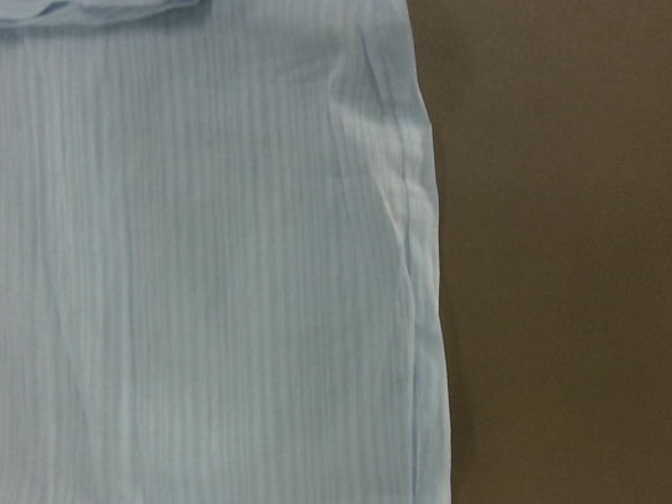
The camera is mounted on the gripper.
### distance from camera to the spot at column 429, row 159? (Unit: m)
Depth: 0.224 m.

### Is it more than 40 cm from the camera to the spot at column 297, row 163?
No.

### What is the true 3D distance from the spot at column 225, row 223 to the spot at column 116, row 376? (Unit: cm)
Straight line: 7.7 cm.

